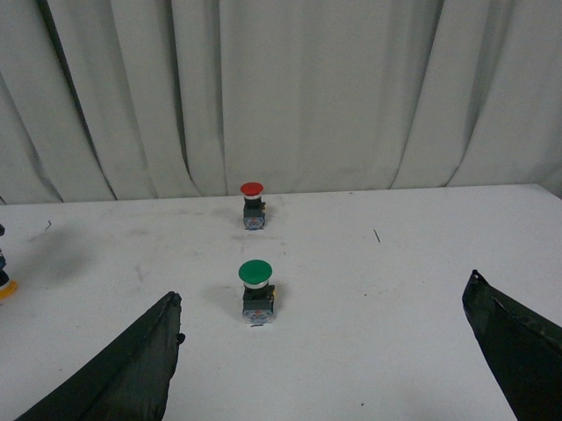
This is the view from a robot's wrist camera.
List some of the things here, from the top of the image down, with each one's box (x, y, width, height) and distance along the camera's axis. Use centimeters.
1. gray curtain: [0, 0, 562, 203]; 57.8 cm
2. red push button: [241, 182, 22, 14]; 57.3 cm
3. black and orange object: [0, 224, 18, 75]; 48.4 cm
4. green push button: [239, 260, 33, 26]; 39.0 cm

